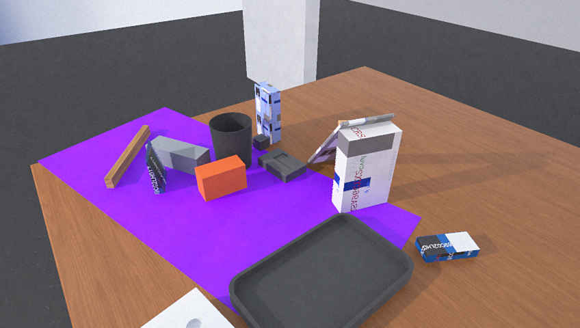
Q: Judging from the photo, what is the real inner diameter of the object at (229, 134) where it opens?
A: 68 mm
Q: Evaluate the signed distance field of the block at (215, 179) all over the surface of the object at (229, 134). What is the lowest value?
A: 9 mm
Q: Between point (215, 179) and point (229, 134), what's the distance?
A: 76 mm
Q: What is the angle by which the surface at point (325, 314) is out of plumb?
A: 90 degrees
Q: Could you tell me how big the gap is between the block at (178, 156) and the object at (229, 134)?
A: 8 mm
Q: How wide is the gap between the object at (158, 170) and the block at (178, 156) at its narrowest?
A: 11 mm
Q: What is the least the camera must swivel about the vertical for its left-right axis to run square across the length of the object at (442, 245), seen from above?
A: 81 degrees
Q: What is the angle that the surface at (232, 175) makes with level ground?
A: 90 degrees
